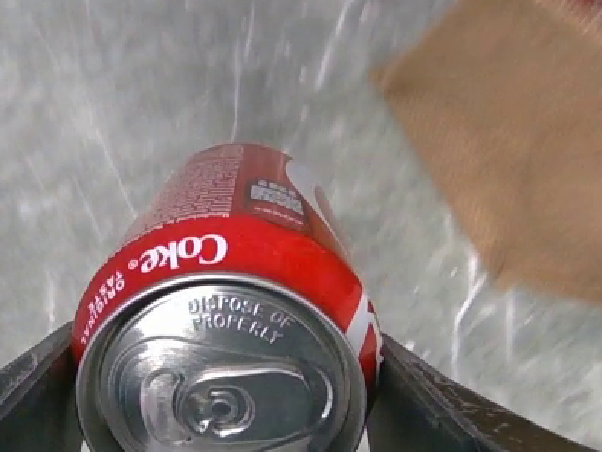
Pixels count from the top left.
In camera coordinates, point 365,32 has a depth of thirty-four centimetres.
Measured from the camera, point 582,400 is thirty-five centimetres away.
For point 101,350 versus point 407,319, the deeper object is point 407,319.
The camera sees point 179,103 at a depth of thirty-three centimetres.
Out of point 138,431 and point 434,60, the one further from the camera is point 434,60.
The real-world distance between point 179,103 and point 407,319 is approximately seventeen centimetres.
